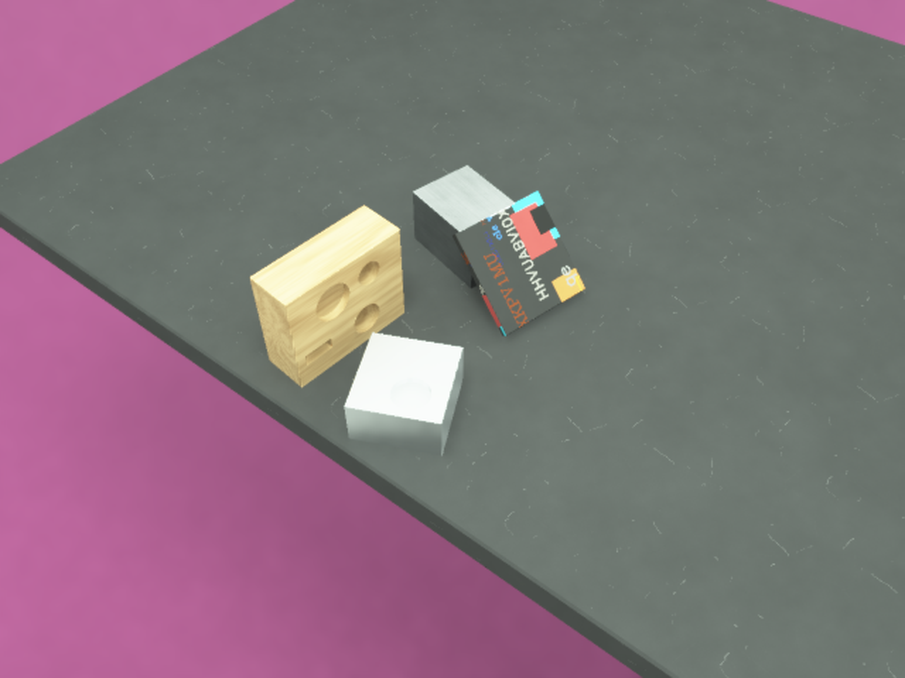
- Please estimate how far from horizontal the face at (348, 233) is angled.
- Approx. 0°.
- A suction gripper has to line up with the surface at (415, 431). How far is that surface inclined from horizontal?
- Approx. 90°.
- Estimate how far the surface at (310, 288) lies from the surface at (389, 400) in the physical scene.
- Approx. 9.7 centimetres.
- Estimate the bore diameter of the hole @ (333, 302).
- Approx. 3.3 centimetres.
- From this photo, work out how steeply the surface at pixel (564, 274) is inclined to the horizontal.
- Approx. 42°.
